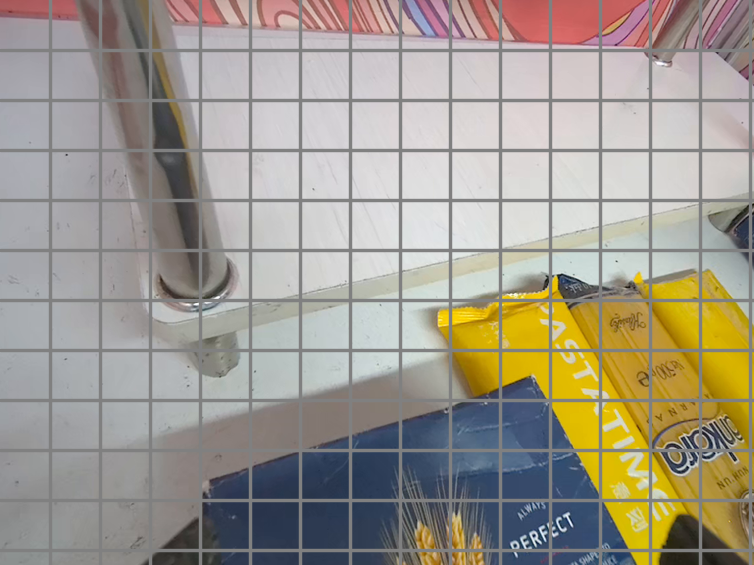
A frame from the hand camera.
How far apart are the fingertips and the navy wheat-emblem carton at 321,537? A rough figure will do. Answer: 73 mm
